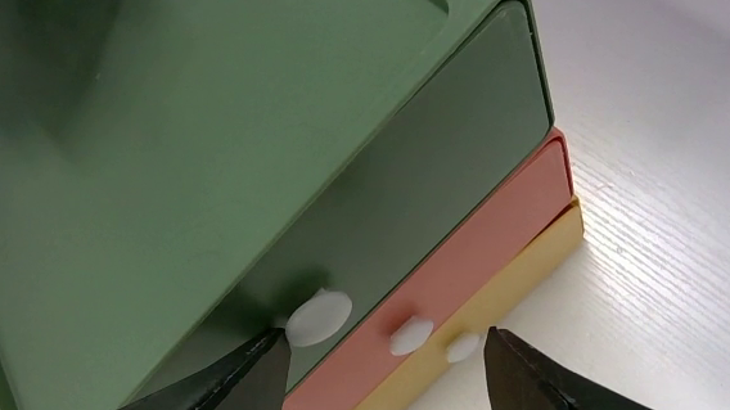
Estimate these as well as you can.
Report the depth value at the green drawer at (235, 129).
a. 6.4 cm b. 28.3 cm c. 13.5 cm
c

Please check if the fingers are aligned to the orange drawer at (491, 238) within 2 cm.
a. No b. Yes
a

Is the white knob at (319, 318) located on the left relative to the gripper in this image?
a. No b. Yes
b

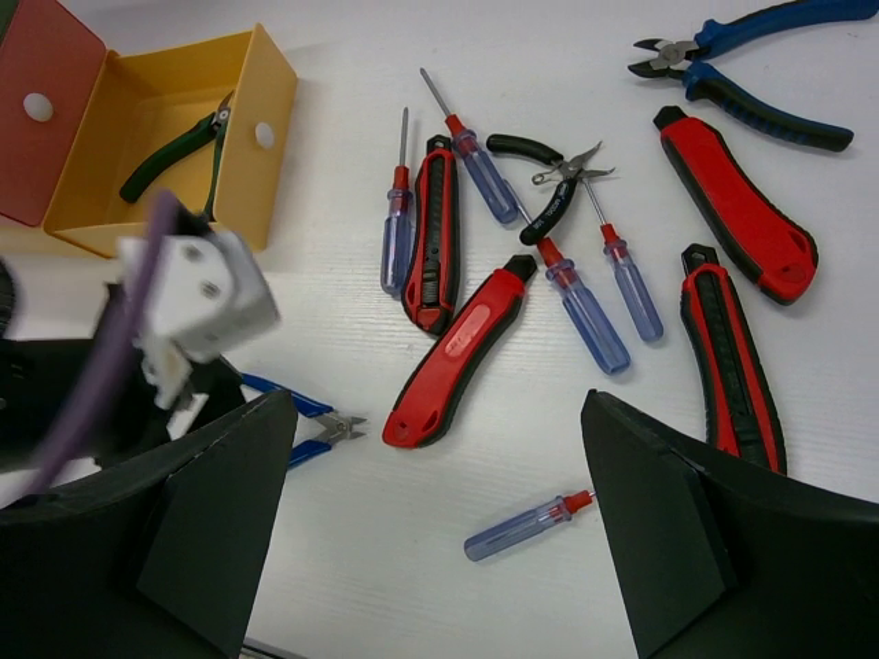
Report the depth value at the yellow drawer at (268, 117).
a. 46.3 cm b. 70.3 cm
a

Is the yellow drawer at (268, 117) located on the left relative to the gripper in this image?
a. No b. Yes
b

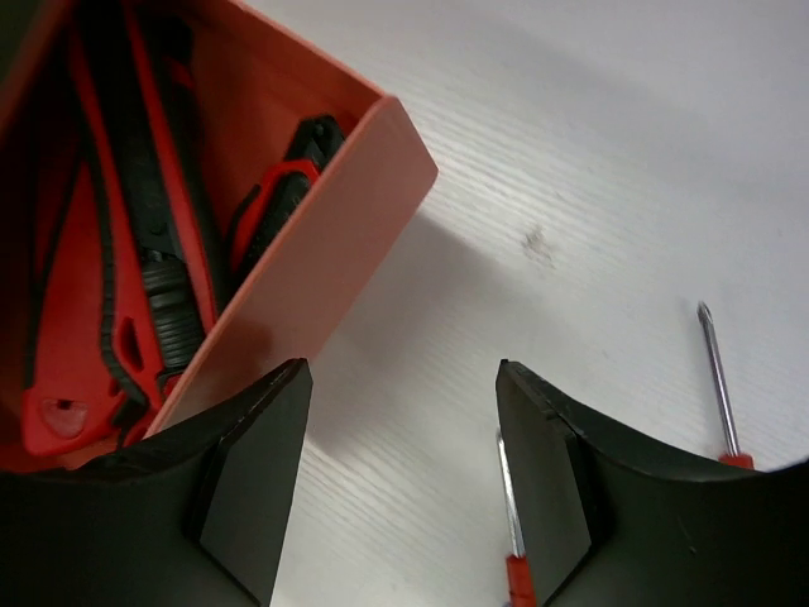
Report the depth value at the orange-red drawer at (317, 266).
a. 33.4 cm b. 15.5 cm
b

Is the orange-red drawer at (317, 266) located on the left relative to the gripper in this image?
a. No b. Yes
b

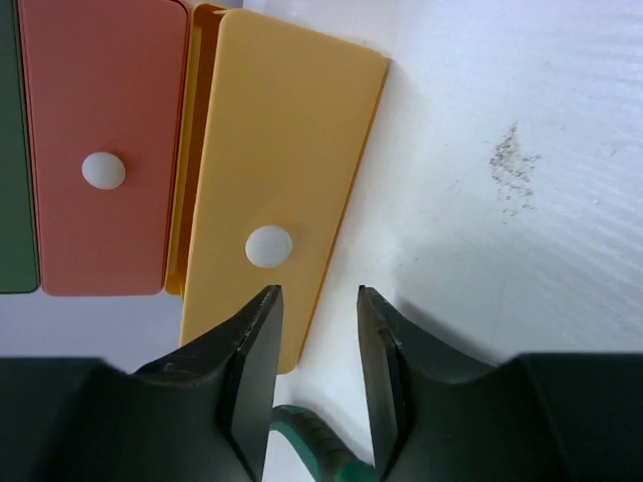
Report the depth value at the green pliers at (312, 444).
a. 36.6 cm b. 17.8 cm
b

